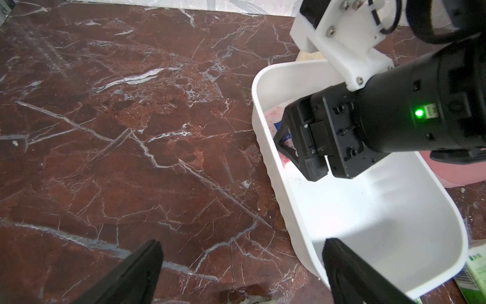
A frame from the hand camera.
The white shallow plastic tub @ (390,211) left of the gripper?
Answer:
no
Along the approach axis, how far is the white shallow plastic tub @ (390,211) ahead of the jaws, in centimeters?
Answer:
Something like 9.9 cm.
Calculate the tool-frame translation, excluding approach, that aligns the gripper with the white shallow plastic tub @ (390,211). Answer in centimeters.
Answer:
Move 19.1 cm to the right and 7.6 cm down.
